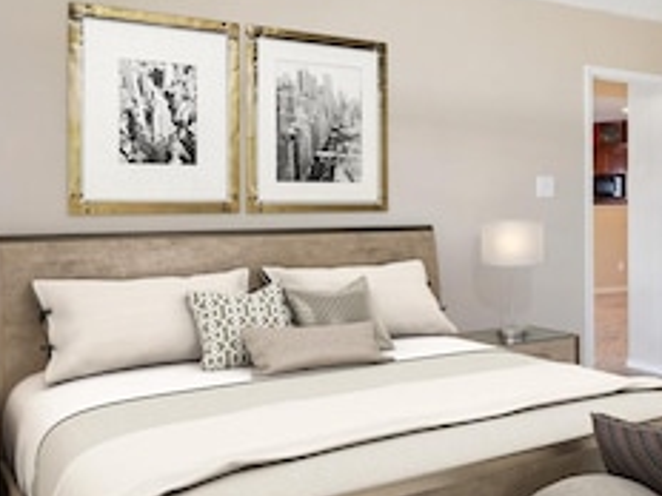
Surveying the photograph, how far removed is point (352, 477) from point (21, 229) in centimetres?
227

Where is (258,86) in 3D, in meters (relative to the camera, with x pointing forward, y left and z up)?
(4.38, 0.32, 0.80)

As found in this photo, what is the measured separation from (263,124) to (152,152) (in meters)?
0.53

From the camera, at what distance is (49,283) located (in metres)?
3.81

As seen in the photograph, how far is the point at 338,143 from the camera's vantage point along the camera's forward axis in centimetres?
456

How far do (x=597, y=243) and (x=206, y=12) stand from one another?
6.86 meters

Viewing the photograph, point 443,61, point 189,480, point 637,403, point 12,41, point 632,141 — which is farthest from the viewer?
point 632,141

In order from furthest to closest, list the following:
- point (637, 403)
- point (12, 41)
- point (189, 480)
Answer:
point (12, 41)
point (637, 403)
point (189, 480)

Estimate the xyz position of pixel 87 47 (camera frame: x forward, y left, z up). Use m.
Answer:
(4.06, 1.00, 0.89)

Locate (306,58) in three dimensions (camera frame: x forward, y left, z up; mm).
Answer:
(4465, 97, 971)

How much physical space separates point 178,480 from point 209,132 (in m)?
2.36

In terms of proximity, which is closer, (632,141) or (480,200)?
(480,200)

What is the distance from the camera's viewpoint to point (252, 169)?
14.4ft

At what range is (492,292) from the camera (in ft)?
16.5

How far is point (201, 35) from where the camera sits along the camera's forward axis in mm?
4248

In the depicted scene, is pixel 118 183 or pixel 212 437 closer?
pixel 212 437

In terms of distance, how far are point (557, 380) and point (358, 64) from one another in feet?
7.43

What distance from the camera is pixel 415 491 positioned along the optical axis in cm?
222

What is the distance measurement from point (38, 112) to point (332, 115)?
131 centimetres

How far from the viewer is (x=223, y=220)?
4.35m

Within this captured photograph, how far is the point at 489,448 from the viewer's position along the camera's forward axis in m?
2.41

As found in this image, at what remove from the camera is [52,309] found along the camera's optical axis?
12.3 feet

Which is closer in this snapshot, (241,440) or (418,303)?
(241,440)
